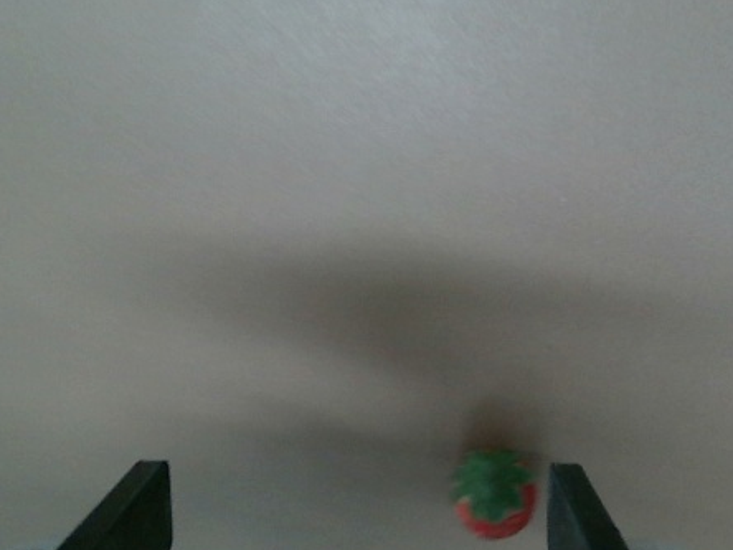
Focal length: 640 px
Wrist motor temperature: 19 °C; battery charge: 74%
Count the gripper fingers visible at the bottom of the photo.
There are two gripper fingers visible.

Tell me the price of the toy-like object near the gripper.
The photo can't show what it cost, so I can't tell.

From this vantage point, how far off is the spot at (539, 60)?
223 millimetres

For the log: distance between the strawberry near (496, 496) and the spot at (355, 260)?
104 millimetres

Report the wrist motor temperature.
The wrist motor temperature is 19 °C.

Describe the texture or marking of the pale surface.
Mostly plain, with blurry shadows

